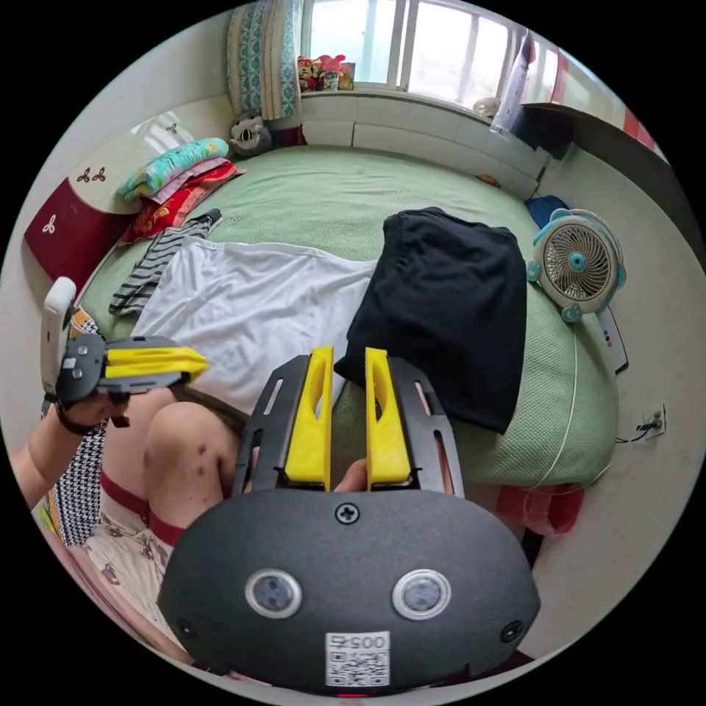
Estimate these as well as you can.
Query: In this picture, how far from the camera is the spot at pixel 460,323, in centimeters?
Result: 22.1
Query: In this picture, how far from the camera is the spot at pixel 347,359, in centimeters?
Result: 20.0
Query: In this picture, how far from the camera is the spot at pixel 399,287, in centimeters?
Result: 23.5
Query: In this picture, how far from the camera is the spot at pixel 462,398, in centimeters?
Result: 21.8
